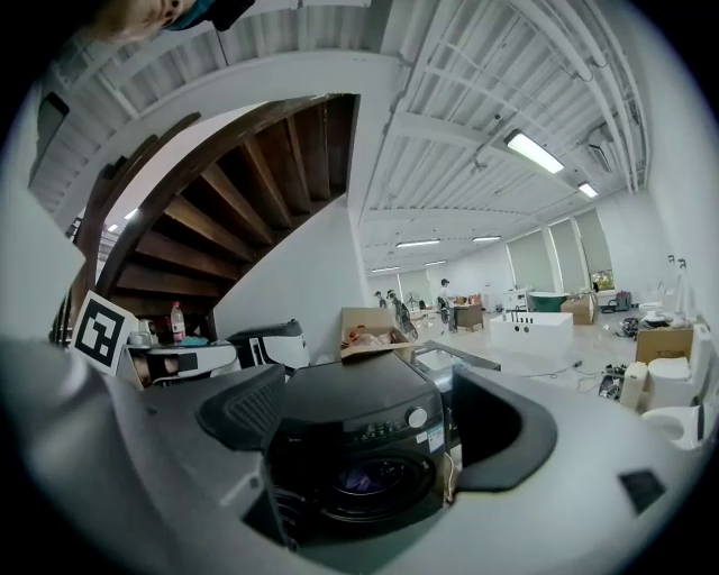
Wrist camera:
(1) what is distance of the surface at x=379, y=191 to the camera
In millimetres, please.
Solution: The depth is 2156 mm.
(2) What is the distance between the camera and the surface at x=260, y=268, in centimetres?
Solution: Approximately 168.3 cm.
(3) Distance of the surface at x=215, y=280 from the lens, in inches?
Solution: Around 56.0 in.
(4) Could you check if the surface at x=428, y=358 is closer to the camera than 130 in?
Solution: yes
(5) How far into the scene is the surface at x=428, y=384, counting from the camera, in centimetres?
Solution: I'd estimate 50.7 cm.
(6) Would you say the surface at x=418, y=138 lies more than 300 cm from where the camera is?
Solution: no
